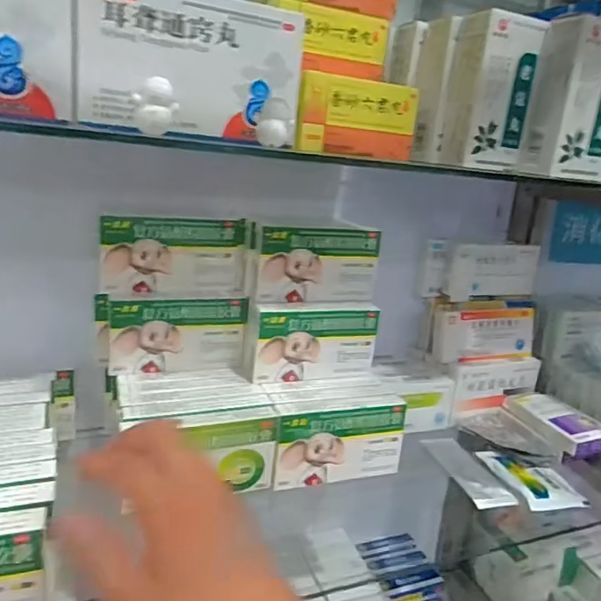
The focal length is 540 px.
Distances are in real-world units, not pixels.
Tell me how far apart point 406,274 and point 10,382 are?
0.44 metres

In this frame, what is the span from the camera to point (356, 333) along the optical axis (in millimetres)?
550

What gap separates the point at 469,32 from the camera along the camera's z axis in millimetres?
449

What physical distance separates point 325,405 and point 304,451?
0.04 m

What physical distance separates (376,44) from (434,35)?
54 millimetres

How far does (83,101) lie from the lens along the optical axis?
36.9cm

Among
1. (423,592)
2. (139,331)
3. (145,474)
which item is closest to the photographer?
(145,474)

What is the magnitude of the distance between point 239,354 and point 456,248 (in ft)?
0.95

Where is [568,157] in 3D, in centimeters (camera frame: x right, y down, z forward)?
(22.4, -12.0, 44.8)

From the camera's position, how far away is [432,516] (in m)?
0.80

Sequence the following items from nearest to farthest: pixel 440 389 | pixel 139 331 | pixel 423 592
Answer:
1. pixel 139 331
2. pixel 440 389
3. pixel 423 592

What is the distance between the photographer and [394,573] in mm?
710

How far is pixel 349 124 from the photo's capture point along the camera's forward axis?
45.2cm

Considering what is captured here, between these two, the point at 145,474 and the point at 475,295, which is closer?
the point at 145,474

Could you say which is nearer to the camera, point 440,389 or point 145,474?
point 145,474

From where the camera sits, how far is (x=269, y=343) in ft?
1.70

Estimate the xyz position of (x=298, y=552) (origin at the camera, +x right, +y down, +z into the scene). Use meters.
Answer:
(-0.002, 0.316, 0.683)

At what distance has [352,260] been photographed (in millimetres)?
547

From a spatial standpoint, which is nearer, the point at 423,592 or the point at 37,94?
the point at 37,94

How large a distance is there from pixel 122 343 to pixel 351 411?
0.736 ft

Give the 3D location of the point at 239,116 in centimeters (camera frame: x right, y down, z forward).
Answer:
(-4.6, -13.9, 40.7)

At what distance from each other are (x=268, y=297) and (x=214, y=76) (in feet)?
0.70

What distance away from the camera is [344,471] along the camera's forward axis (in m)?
0.51
